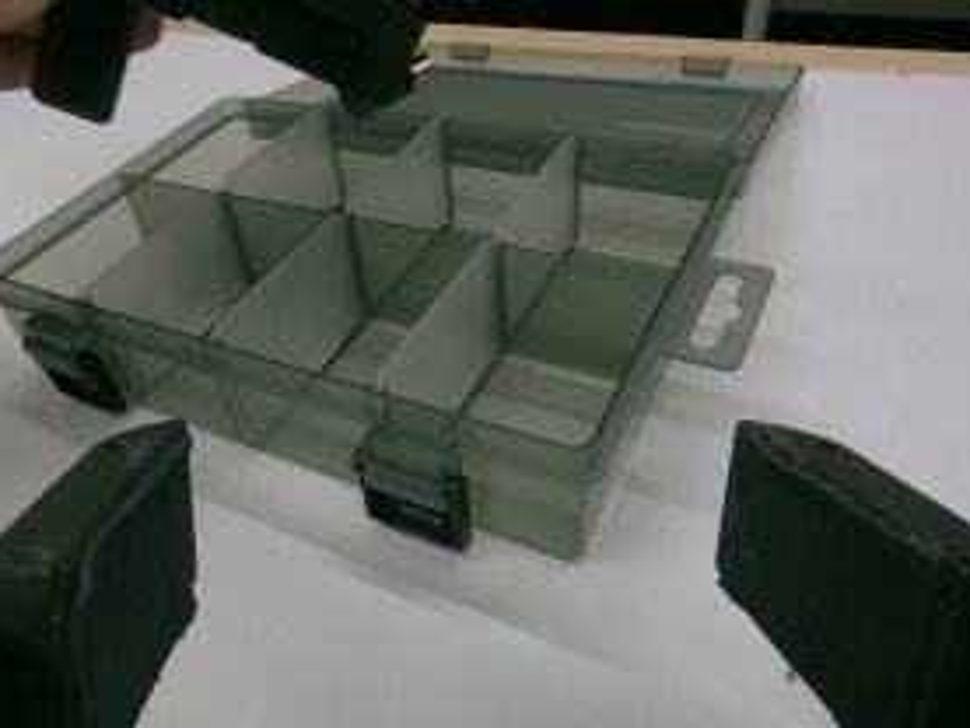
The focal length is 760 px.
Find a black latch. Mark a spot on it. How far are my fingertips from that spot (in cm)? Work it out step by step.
Where the fingertips would meet: at (451, 463), depth: about 11.2 cm
Black latch: at (414, 488), depth: about 17.1 cm
Ahead = object depth - fingertip depth = 17.1 - 11.2 = 5.9 cm
Right of the fingertips: about -0.3 cm
Down from the fingertips: about 0.9 cm
Total distance = sqrt(ahead^2 + right^2 + down^2) = sqrt(5.9^2 + (-0.3)^2 + 0.9^2) = 6.0 cm
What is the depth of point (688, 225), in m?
0.245
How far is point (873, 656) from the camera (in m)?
0.068
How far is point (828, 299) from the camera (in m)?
0.233
